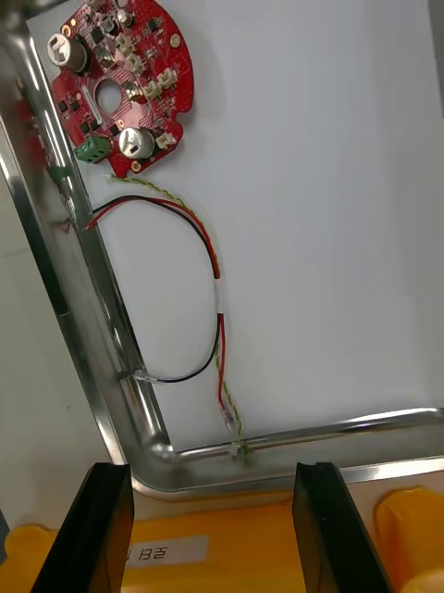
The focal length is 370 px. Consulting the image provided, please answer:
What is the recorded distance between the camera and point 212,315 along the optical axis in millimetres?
243

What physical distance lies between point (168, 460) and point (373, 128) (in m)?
0.256

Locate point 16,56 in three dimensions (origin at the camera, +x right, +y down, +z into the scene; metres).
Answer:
(-0.115, -0.139, 0.210)

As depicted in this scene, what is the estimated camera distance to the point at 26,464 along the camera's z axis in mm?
302

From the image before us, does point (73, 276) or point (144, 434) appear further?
point (144, 434)

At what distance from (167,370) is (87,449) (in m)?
0.102

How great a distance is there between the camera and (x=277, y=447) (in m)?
0.255

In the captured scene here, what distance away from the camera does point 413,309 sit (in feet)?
0.739

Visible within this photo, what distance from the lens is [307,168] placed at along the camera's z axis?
0.212m

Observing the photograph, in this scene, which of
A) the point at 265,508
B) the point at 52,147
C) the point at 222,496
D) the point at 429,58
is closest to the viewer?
the point at 429,58

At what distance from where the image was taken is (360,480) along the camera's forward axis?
0.227 m

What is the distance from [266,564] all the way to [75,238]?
0.235m

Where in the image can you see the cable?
(220, 296)

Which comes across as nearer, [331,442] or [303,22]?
[303,22]

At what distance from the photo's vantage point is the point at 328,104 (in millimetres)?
202

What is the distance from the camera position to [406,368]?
235mm

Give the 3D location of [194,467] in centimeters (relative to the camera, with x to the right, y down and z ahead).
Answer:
(-1.4, 12.3, 26.1)

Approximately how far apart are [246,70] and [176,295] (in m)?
0.138
